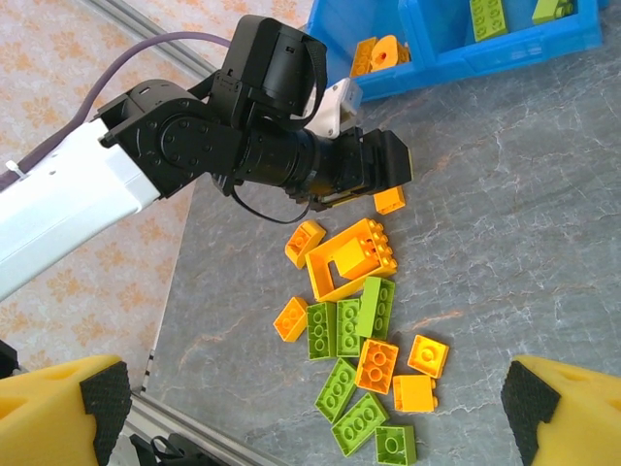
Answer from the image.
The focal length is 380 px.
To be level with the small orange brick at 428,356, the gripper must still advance 206 mm.
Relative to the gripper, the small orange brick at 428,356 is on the right.
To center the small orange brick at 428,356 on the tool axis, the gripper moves 110 mm right and 198 mm down.
